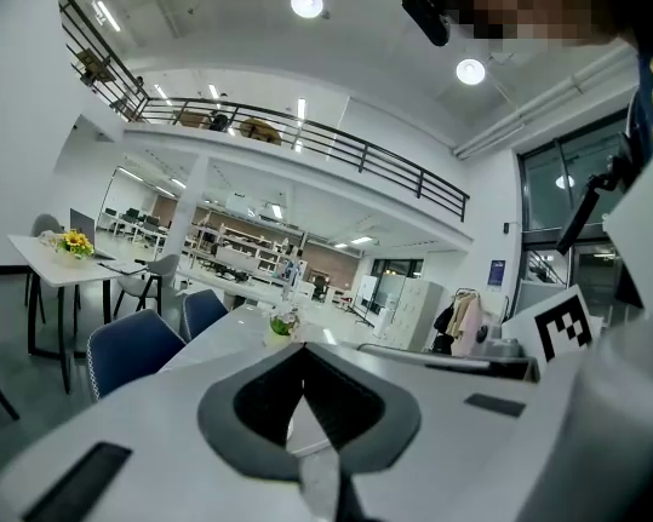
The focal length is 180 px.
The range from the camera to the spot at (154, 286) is 122 cm.
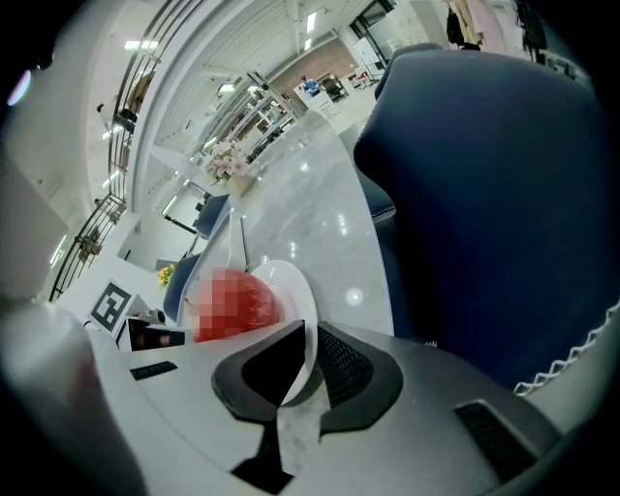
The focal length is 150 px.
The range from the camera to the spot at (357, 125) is 202 cm.
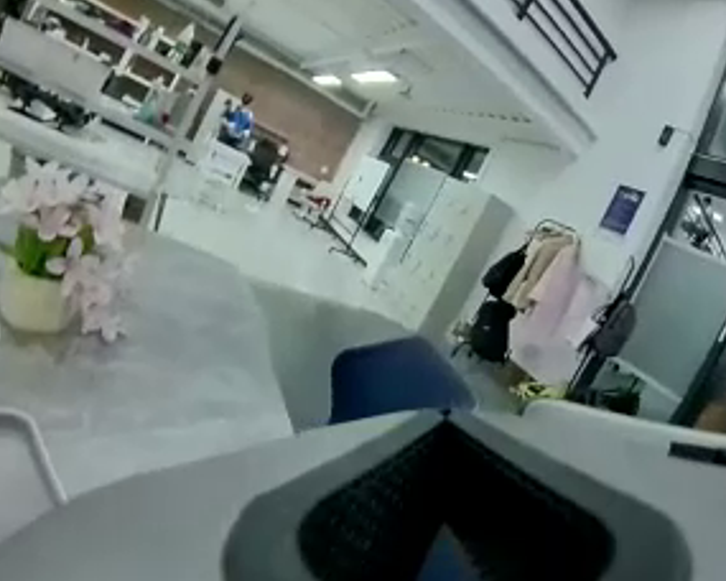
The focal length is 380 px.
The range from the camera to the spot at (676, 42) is 263 cm.
